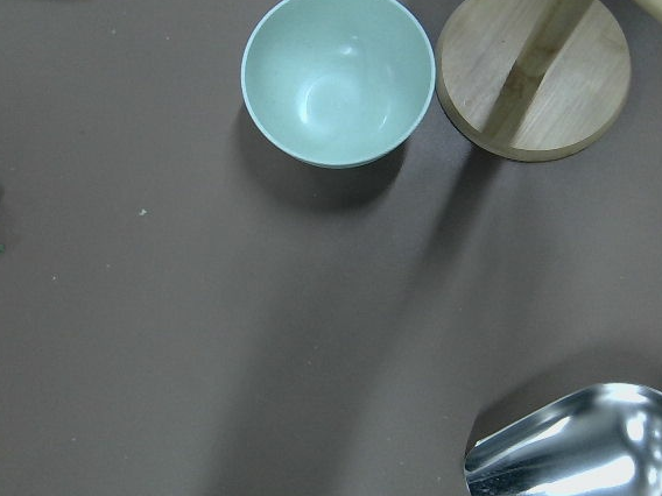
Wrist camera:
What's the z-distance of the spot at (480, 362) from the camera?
Somewhere near 39.1 centimetres.
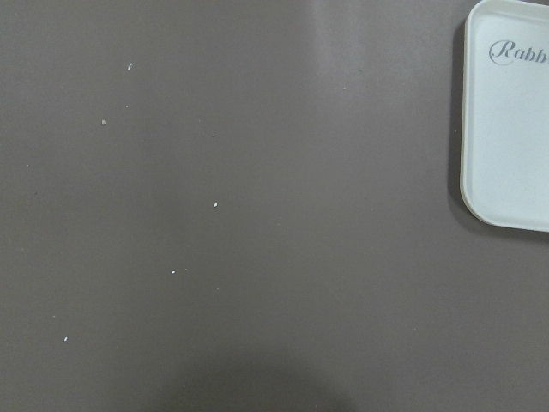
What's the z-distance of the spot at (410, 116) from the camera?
Somewhere near 36.0 centimetres.
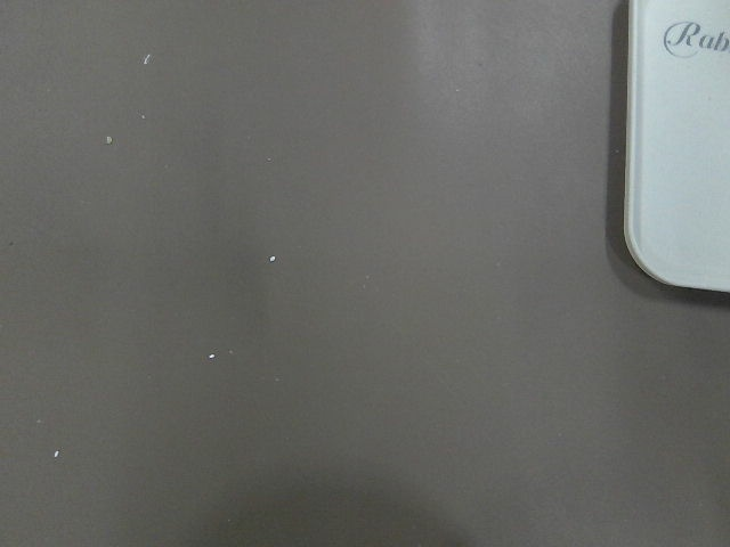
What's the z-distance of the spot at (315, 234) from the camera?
Somewhere near 30.9 centimetres.
